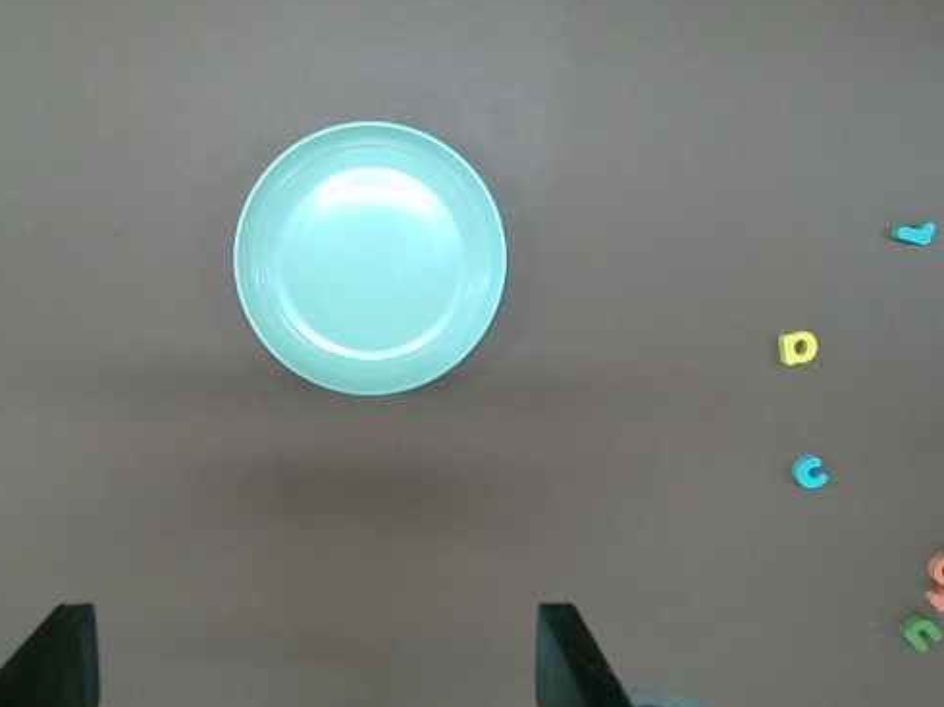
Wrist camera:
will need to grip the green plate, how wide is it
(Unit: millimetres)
About 201 mm
